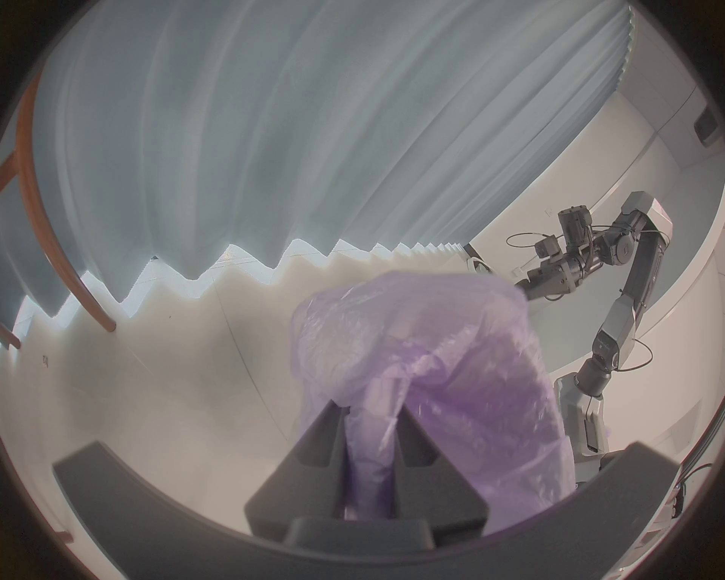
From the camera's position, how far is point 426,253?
47.19 inches

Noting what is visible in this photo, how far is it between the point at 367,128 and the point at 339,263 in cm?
46.7

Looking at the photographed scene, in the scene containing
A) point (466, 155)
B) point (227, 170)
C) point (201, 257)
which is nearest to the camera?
point (227, 170)

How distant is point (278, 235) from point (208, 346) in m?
0.304

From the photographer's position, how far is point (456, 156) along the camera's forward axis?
0.534 meters

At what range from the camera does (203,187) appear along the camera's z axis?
23.5cm

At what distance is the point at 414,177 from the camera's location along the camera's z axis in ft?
1.857

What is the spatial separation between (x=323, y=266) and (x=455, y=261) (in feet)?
4.040

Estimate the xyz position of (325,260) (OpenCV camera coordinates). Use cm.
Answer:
(-13.2, -11.2, 70.6)

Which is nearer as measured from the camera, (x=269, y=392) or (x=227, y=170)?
(x=227, y=170)

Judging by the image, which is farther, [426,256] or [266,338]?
[426,256]

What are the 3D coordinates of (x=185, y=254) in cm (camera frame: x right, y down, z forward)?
(-34.4, -7.2, 29.8)

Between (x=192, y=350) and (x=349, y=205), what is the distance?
533 millimetres

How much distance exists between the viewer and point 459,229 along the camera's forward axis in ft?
4.192

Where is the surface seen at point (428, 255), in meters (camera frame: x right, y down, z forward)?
(0.427, -0.227, 1.206)

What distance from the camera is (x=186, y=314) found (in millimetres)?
344

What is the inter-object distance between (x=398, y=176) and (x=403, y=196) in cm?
10.5

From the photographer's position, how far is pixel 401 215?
71.9 centimetres

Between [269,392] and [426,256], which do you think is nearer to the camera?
[269,392]

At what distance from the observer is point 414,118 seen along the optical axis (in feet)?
1.174

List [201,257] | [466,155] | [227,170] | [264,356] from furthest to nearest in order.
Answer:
[466,155], [264,356], [201,257], [227,170]

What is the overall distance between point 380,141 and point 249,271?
1.589 ft

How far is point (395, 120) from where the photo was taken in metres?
0.368
